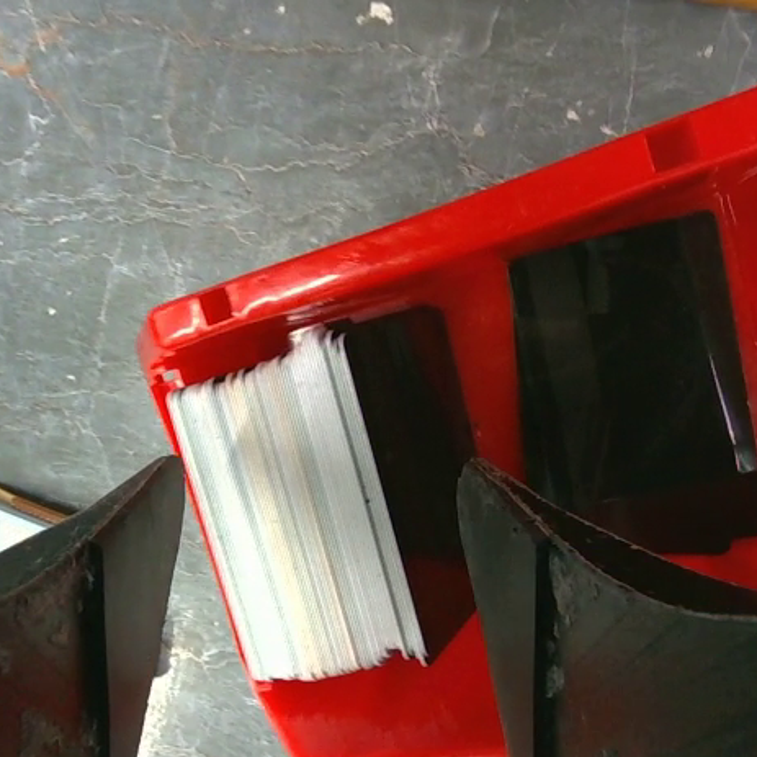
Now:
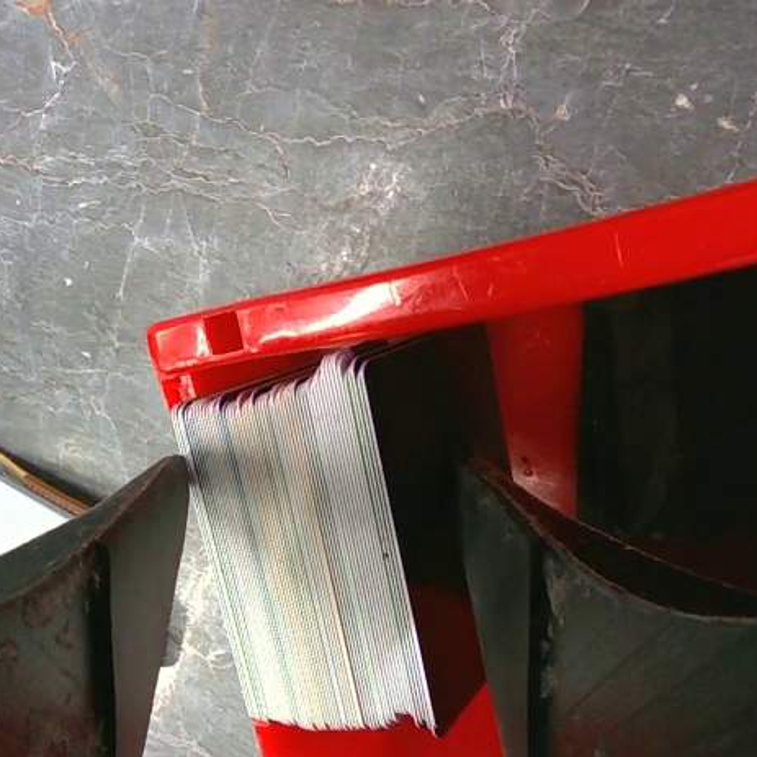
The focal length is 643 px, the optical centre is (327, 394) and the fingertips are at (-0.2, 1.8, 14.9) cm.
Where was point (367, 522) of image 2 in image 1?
[352, 478]
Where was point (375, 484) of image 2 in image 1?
[357, 442]
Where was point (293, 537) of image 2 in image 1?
[284, 500]
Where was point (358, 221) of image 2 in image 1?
[316, 233]
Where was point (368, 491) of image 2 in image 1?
[351, 449]
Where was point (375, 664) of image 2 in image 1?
[365, 608]
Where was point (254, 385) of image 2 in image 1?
[240, 366]
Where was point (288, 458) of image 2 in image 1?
[275, 426]
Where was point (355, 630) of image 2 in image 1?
[345, 579]
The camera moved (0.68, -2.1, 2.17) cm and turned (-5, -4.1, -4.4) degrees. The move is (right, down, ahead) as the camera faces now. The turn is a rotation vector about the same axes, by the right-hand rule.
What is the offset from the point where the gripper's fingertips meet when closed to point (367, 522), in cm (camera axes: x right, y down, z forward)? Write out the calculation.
Match in image 1: (352, 478)
Lens distortion: small
Without the rotation = (352, 478) rotated by (5, 4.1, 4.4) degrees = (394, 425)
Shift in y = 425 − 522 = -97 px
Pixels from centre = 425 − 394 = 31 px
Depth = (focal length × move down − pixels from centre × move ahead) / shift = (643 × (-2.1) − 31 × 2.17) / (-97) = (-1350.3 − 67.27) / (-97) = -1417.57 / (-97) = 14.6 cm
Right of the camera = (x − centre x) × depth / focal length = (367 − 327) × 14.6 / 643 = 0.9 cm
Down from the camera = (y − centre y) × depth / focal length = (522 − 394) × 14.6 / 643 = 2.9 cm
From the fingertips = (right, down, depth) − fingertips = (0.9, 2.9, 14.6) − (-0.2, 1.8, 14.9) = (1.1, 1.1, -0.3) cm
Between the fingers? yes
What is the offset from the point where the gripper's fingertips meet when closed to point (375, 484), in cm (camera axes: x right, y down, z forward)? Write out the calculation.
Match in image 1: (357, 442)
Lens distortion: small
Without the rotation = (357, 442) rotated by (5, 4.1, 4.4) degrees = (402, 390)
Shift in y = 390 − 484 = -94 px
Pixels from centre = 390 − 394 = -4 px
Depth = (focal length × move down − pixels from centre × move ahead) / shift = (643 × (-2.1) − (-4) × 2.17) / (-94) = (-1350.3 − (-8.68)) / (-94) = -1341.62 / (-94) = 14.3 cm
Right of the camera = (x − centre x) × depth / focal length = (375 − 327) × 14.3 / 643 = 1.1 cm
Down from the camera = (y − centre y) × depth / focal length = (484 − 394) × 14.3 / 643 = 2.0 cm
From the fingertips = (right, down, depth) − fingertips = (1.1, 2.0, 14.3) − (-0.2, 1.8, 14.9) = (1.3, 0.2, -0.6) cm
Between the fingers? yes
